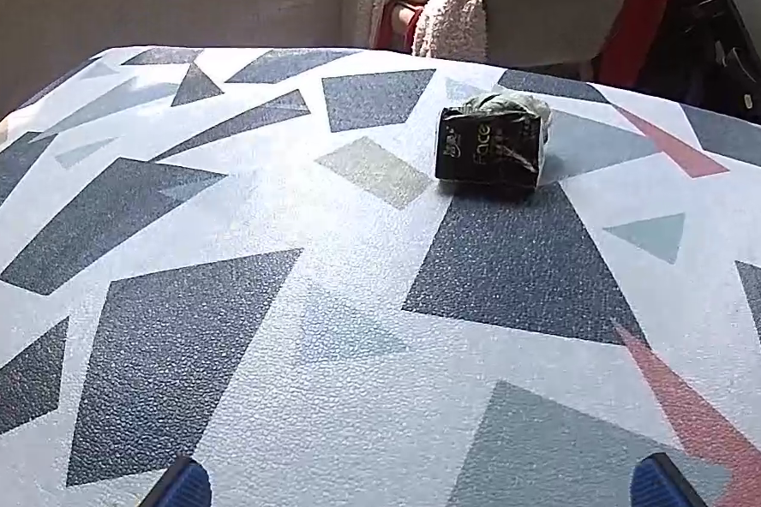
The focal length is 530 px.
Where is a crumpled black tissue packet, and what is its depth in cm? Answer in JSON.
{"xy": [492, 149], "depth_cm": 31.0}
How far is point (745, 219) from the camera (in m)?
0.32
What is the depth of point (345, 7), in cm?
106.7
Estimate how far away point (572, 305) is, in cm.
25.3
